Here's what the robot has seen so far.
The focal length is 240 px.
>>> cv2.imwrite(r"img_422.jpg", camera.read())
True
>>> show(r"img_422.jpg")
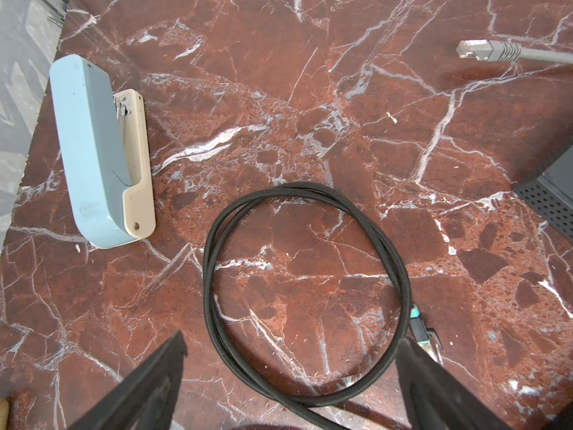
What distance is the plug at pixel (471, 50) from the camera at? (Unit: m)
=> 0.191 m
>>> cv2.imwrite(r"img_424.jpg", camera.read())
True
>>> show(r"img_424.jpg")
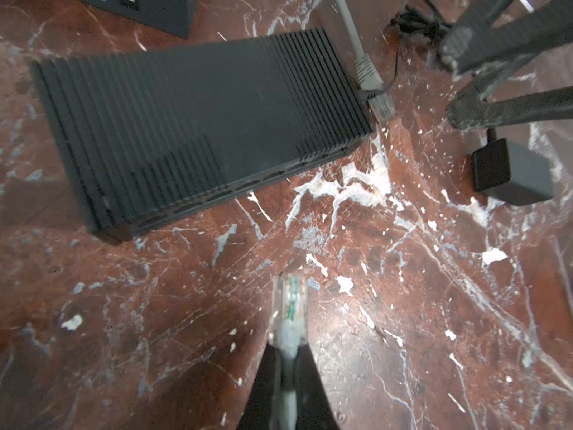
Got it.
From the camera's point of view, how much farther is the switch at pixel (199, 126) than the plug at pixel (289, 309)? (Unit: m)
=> 0.023 m
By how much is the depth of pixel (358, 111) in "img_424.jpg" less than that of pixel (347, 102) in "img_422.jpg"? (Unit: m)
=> 0.084 m
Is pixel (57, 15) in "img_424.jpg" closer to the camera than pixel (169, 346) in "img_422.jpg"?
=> no
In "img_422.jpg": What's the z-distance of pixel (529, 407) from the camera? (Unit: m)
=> 0.159 m
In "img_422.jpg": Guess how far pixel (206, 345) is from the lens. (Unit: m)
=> 0.206 m
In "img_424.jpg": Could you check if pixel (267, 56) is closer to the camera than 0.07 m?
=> no
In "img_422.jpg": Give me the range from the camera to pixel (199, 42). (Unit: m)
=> 0.261 m
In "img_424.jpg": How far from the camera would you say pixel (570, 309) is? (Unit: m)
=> 0.199 m
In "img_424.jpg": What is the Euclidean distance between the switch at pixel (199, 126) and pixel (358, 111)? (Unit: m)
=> 0.085 m
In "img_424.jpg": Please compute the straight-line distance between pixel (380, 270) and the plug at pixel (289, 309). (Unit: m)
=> 0.088 m
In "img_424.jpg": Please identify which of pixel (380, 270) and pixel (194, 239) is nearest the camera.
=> pixel (194, 239)
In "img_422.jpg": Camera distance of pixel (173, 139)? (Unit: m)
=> 0.246 m
